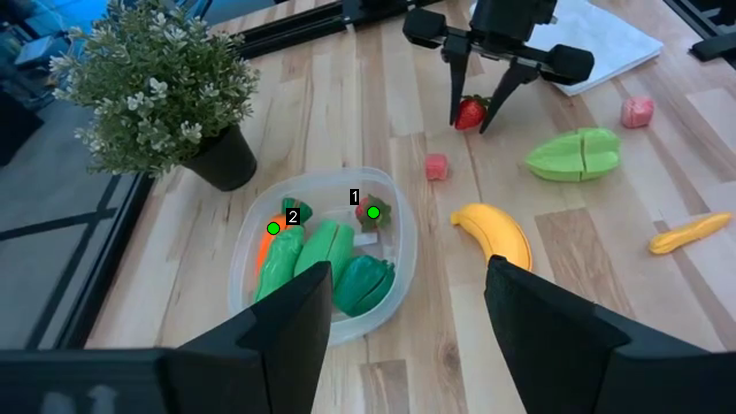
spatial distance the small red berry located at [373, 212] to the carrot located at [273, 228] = 0.099 m
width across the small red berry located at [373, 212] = 0.032 m
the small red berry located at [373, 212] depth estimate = 0.359 m
